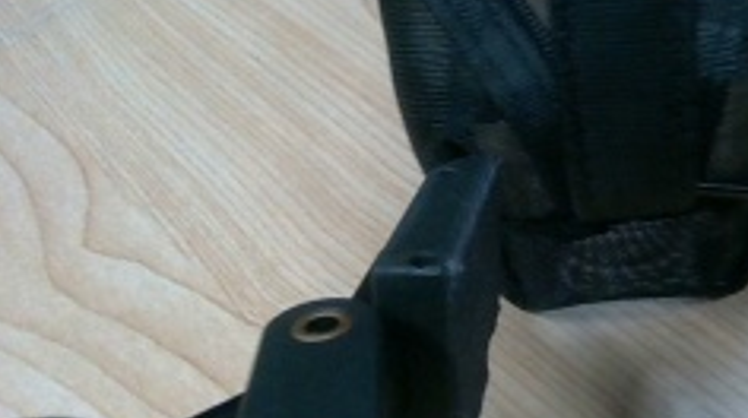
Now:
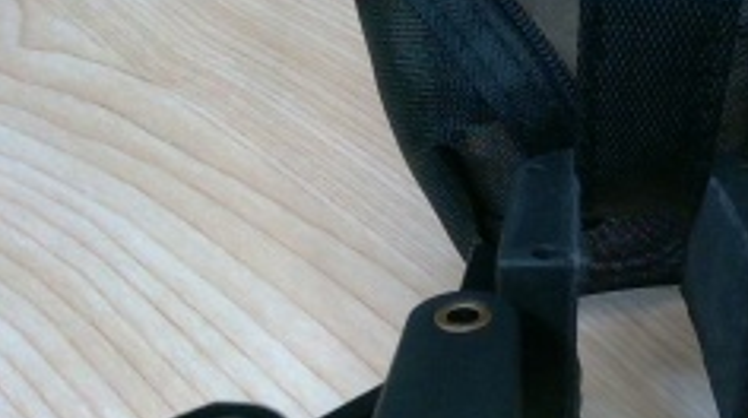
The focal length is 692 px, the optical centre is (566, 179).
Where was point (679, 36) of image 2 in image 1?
moved
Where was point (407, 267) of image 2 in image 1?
out of view
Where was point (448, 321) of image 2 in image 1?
on the gripper
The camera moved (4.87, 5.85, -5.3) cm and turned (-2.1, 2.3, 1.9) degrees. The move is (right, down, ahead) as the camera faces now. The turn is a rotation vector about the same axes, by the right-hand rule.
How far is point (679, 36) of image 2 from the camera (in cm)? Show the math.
In image 1: it moved, so can't triangulate
Depth ≈ 8.2 cm
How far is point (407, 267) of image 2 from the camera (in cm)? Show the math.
In image 1: out of view, so can't triangulate
Depth ≈ 15.9 cm
